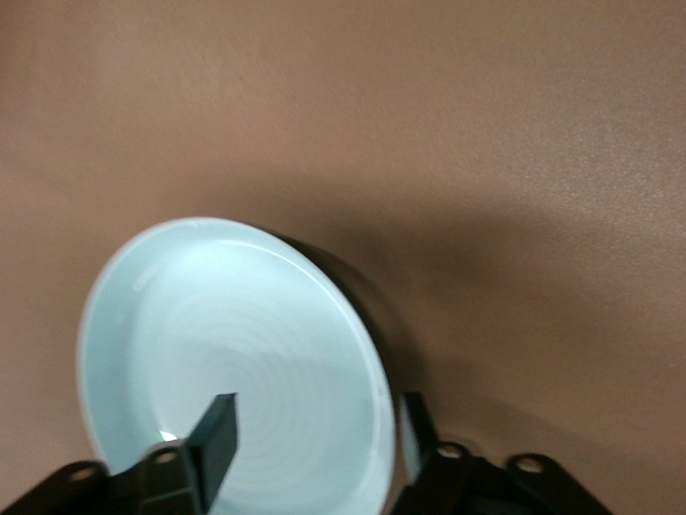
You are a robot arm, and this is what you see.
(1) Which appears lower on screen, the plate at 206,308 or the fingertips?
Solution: the fingertips
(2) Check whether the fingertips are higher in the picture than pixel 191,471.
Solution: yes
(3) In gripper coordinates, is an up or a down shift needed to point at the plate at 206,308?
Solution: up
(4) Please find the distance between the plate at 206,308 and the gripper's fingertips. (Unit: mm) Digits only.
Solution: 93
